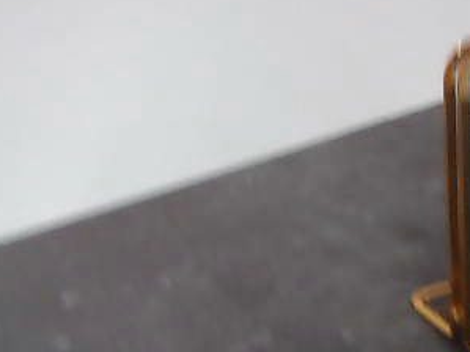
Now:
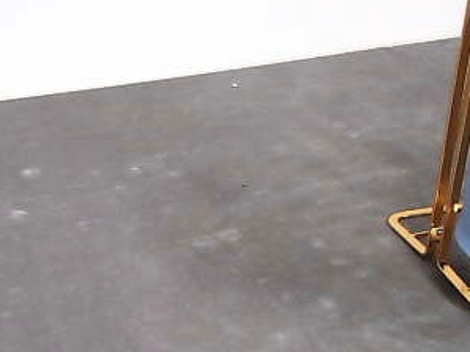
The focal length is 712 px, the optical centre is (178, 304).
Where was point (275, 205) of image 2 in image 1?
[302, 300]
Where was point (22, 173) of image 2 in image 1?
[63, 301]
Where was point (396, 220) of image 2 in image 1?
[419, 300]
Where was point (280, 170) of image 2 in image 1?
[302, 264]
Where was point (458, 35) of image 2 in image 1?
hidden
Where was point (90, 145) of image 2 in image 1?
[122, 264]
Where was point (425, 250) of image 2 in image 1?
[450, 330]
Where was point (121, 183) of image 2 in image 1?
[155, 298]
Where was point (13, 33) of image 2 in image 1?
[39, 170]
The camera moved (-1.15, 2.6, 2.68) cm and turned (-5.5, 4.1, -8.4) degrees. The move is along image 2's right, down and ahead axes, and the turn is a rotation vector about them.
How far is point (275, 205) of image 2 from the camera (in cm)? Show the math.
In image 1: (302, 300)
Lens distortion: small
With the camera's turn undone = (302, 300) rotated by (5.5, -4.1, 8.4) degrees = (255, 246)
Disparity in y = 246 - 205 = 41 px
Pixels from centre = 246 - 304 = -58 px
Depth = (focal length * move down - pixels from centre * move ahead) / disparity = (712 * 2.6 - (-58) * 2.68) / 41 = (1851.2 - (-155.44)) / 41 = 2006.64 / 41 = 48.9 cm
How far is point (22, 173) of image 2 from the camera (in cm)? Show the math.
In image 1: (63, 301)
Lens distortion: small
With the camera's turn undone = (63, 301) rotated by (5.5, -4.1, 8.4) degrees = (16, 211)
Disparity in y = 211 - 173 = 38 px
Pixels from centre = 211 - 304 = -93 px
Depth = (focal length * move down - pixels from centre * move ahead) / disparity = (712 * 2.6 - (-93) * 2.68) / 38 = (1851.2 - (-249.24)) / 38 = 2100.44 / 38 = 55.3 cm
